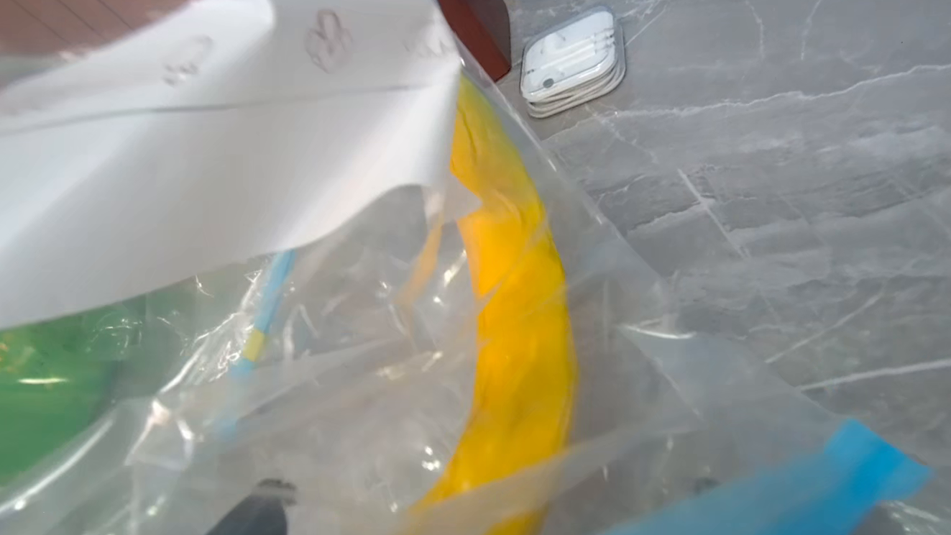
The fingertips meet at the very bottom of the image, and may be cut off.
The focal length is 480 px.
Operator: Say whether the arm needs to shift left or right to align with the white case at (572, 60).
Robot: Relative to my fingers, the white case at (572, 60) is on my right.
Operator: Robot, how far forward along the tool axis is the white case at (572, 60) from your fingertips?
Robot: Counting only the direction the gripper points, the white case at (572, 60) is ahead of the jaw tips by 23.6 centimetres.
